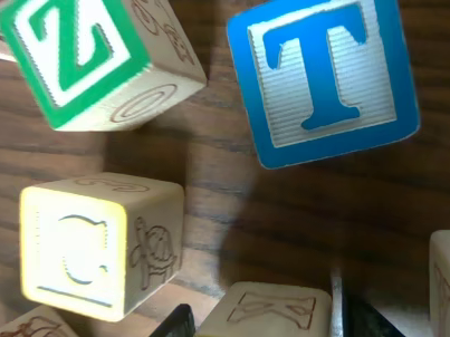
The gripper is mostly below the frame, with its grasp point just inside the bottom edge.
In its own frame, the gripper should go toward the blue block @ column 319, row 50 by 1.1 cm right and 6.8 cm up.
